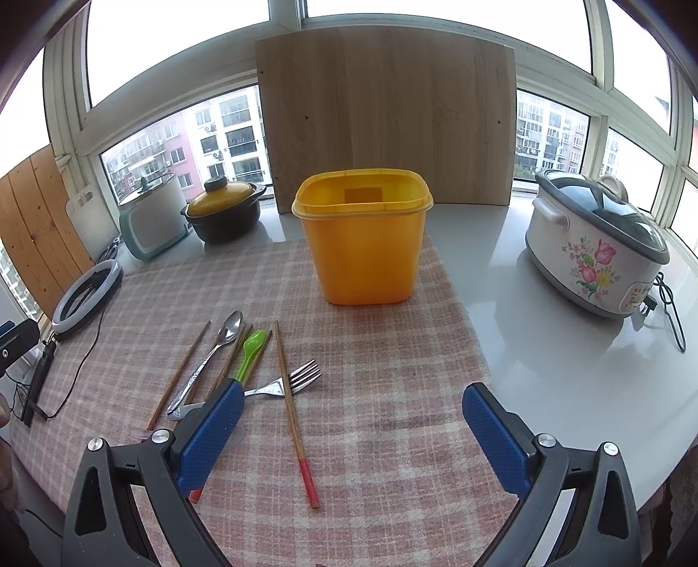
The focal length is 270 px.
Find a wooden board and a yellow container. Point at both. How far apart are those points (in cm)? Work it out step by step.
Wooden board: at (422, 101), depth ≈ 41.3 cm
Yellow container: at (362, 219), depth ≈ 24.2 cm
Difference across the image ≈ 35.4 cm
Depth difference = 41.3 - 24.2 = 17.1 cm
Distance = √(difference across the image² + depth difference²) = √(35.4² + 17.1²) = 39.3 cm
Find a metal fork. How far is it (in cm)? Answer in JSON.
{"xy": [309, 373], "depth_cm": 27.6}
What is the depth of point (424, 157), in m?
0.49
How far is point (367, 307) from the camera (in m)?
0.34
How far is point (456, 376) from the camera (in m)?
0.26
